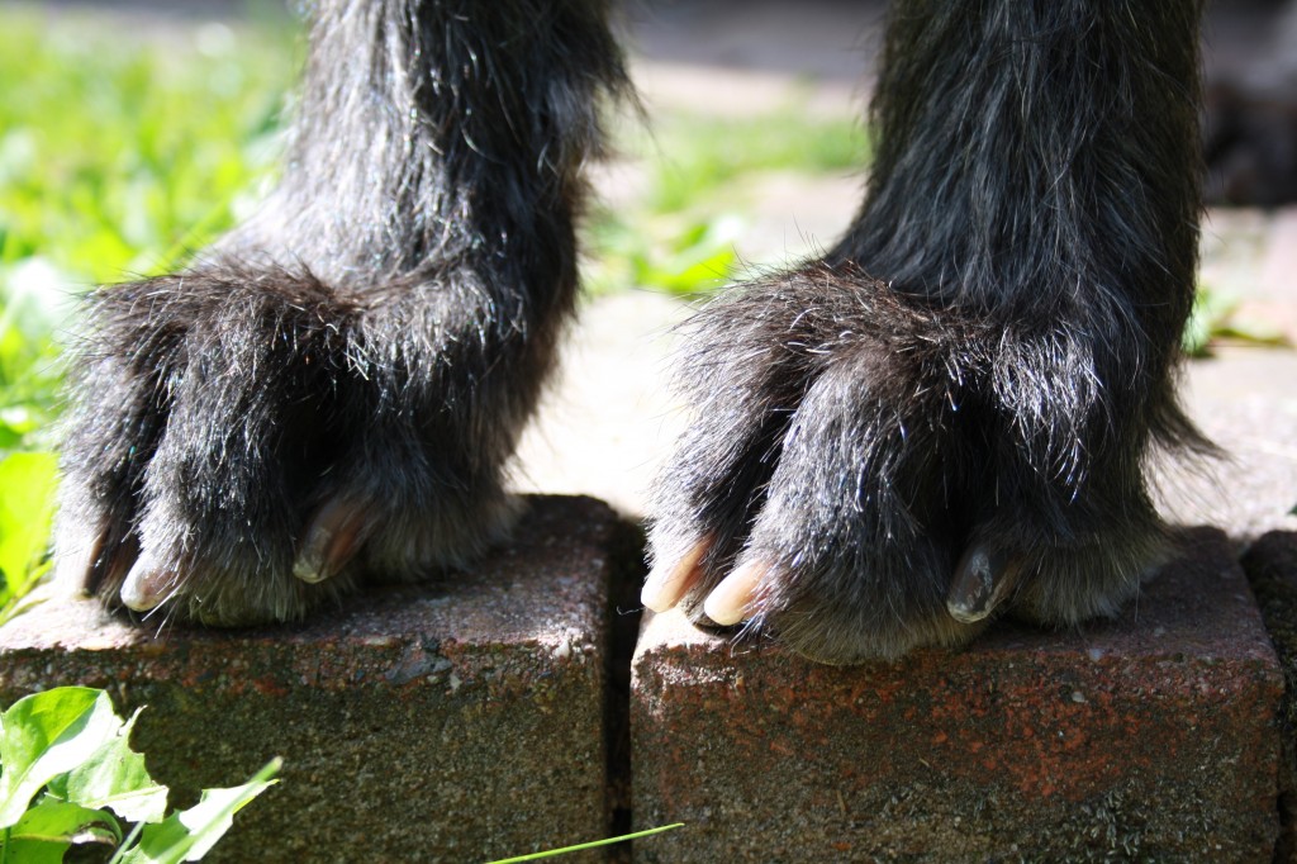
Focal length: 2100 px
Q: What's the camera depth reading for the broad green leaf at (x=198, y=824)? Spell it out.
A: Three hundred six millimetres
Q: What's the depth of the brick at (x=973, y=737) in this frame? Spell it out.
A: Three hundred thirty-three millimetres
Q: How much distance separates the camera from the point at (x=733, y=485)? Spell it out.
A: Three hundred twenty-seven millimetres
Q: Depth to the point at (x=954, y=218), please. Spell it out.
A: Three hundred forty-nine millimetres
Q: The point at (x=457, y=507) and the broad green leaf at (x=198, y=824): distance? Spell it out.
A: Seventy-four millimetres
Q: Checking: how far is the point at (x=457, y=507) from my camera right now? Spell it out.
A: Three hundred fifty-five millimetres
